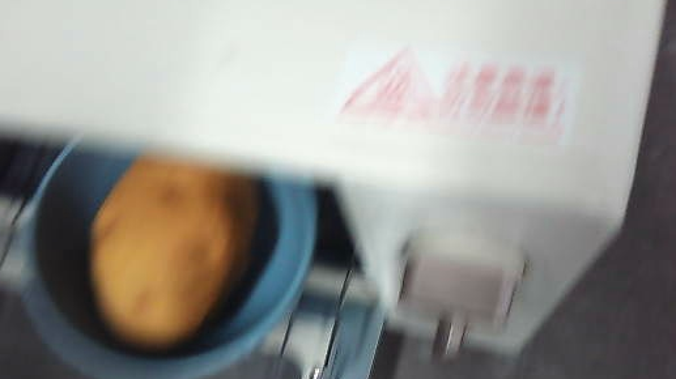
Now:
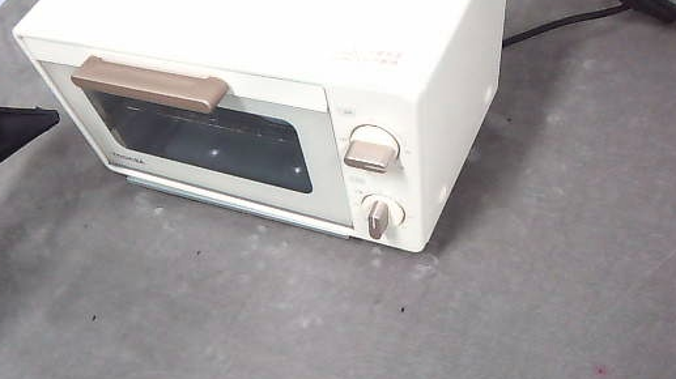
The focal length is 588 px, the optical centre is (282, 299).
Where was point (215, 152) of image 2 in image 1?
hidden
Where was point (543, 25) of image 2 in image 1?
out of view
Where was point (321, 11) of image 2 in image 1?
out of view
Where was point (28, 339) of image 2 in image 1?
out of view
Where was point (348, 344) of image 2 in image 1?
out of view
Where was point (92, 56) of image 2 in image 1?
out of view
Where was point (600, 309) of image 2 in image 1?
out of view
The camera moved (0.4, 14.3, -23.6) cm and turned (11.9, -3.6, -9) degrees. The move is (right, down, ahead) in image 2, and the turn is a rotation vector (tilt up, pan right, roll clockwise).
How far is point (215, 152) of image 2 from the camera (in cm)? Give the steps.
Match in image 1: hidden, so can't triangulate
Depth by eye ~ 53.2 cm
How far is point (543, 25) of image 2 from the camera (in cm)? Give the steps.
Match in image 1: out of view, so can't triangulate
Depth by eye ~ 64.7 cm
